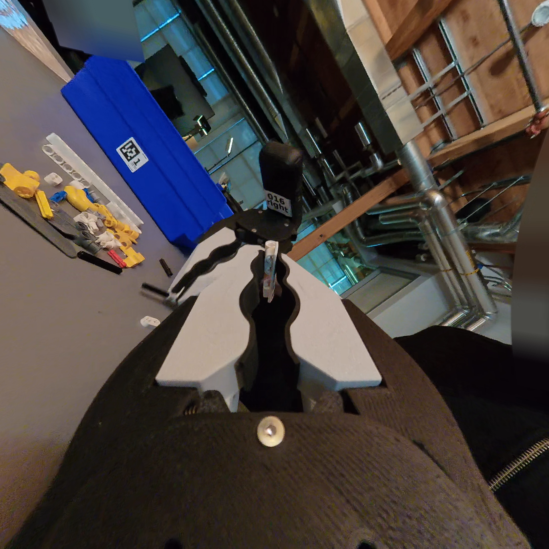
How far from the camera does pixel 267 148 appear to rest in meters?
0.230

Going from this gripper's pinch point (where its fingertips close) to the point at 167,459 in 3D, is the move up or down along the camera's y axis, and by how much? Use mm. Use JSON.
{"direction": "down", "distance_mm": 51}

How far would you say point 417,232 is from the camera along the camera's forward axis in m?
3.071

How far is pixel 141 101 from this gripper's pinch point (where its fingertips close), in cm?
33.1

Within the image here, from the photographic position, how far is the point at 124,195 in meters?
0.294

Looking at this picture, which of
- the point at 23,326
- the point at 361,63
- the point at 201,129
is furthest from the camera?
the point at 201,129

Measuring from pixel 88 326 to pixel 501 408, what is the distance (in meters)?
0.343

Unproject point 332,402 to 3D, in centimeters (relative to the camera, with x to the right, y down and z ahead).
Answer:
(1.5, 3.3, 5.9)

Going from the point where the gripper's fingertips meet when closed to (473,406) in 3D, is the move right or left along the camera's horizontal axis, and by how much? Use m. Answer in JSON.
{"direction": "right", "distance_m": 0.196}

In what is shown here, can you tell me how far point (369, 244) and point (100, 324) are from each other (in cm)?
427.4

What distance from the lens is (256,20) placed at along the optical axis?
3.994 metres

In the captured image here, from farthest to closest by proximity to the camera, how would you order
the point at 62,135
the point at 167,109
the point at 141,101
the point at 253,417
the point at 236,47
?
the point at 236,47 > the point at 167,109 > the point at 141,101 > the point at 62,135 > the point at 253,417

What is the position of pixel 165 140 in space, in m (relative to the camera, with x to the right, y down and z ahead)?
(-0.150, -0.186, 0.318)

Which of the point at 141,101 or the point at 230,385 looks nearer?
the point at 230,385

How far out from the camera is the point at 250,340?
0.248 feet

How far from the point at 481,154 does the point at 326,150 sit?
2472 millimetres

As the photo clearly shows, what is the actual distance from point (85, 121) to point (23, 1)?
2369mm

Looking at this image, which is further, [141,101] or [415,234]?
[415,234]

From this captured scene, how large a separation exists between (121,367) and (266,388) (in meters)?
0.248

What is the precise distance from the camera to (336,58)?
2338mm

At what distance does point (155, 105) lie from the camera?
1.033 feet

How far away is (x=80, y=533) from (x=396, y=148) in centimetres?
301.2

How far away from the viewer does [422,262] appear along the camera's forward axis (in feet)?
10.861

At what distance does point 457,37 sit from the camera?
2141 millimetres

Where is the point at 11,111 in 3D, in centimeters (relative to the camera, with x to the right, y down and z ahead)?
(-21.3, -13.2, 18.7)

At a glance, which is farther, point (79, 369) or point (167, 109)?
point (167, 109)

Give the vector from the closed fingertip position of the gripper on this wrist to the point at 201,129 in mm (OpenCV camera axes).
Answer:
(-1102, -2161, 3307)
